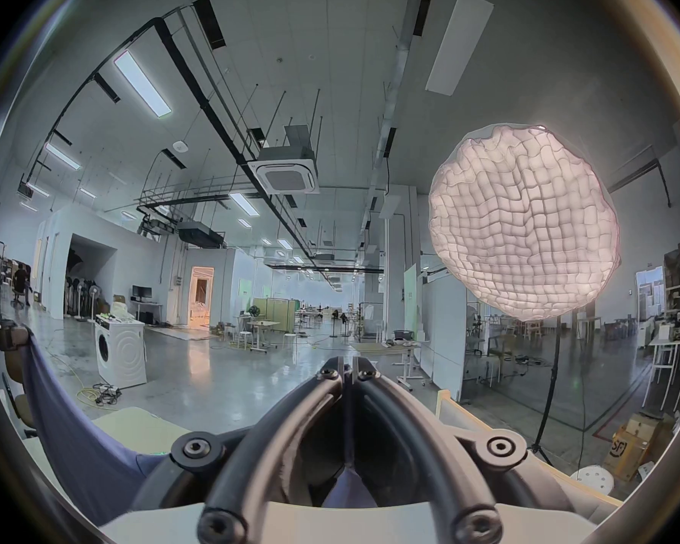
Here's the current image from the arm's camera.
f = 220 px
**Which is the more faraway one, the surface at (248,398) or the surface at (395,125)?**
the surface at (395,125)

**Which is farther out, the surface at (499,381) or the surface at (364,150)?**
the surface at (364,150)

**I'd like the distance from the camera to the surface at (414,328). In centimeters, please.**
around 369 cm

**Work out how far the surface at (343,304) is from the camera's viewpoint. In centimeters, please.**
around 774 cm

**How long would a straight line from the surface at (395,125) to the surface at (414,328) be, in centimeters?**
around 442 cm

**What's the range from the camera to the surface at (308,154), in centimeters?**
around 294 cm

